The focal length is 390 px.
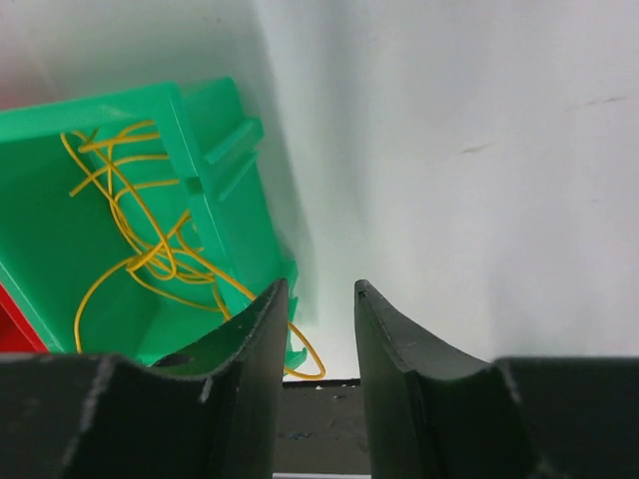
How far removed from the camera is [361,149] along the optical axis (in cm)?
20.3

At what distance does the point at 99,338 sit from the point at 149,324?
4.3 cm

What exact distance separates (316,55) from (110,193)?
14.5 cm

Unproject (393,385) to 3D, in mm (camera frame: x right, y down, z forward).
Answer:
(11, 23, 64)

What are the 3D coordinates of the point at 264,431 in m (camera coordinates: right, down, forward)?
(-0.013, 0.041, 0.085)

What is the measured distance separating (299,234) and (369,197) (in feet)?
0.161

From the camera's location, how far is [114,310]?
0.775ft

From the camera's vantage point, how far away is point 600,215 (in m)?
0.201

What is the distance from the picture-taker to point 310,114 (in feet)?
0.650

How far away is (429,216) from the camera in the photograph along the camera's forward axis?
0.217 m

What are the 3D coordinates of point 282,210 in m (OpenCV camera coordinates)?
(-0.025, -0.019, 0.229)

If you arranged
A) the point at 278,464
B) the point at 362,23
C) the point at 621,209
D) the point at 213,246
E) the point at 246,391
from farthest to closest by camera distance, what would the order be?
the point at 278,464, the point at 621,209, the point at 362,23, the point at 213,246, the point at 246,391

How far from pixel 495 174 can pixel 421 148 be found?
40mm

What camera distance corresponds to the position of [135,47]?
0.636ft

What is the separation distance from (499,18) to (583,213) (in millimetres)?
107

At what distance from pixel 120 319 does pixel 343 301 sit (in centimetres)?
14.1

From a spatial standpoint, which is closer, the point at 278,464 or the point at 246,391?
the point at 246,391

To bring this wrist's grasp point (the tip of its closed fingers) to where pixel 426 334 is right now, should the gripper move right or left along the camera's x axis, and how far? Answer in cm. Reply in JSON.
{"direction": "right", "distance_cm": 2.5}

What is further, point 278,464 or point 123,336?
point 278,464

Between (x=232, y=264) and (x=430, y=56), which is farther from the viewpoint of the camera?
(x=430, y=56)

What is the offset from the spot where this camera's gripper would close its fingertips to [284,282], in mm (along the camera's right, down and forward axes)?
(-13, -2, -8)

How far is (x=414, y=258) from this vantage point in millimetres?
233

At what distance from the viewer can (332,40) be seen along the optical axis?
7.04 inches

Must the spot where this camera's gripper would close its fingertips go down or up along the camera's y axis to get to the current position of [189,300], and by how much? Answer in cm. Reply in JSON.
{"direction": "down", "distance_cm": 2.4}

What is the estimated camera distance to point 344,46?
0.179 metres

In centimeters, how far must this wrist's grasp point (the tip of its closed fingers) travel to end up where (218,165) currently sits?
6.1

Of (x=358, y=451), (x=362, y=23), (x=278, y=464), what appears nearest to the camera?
(x=362, y=23)
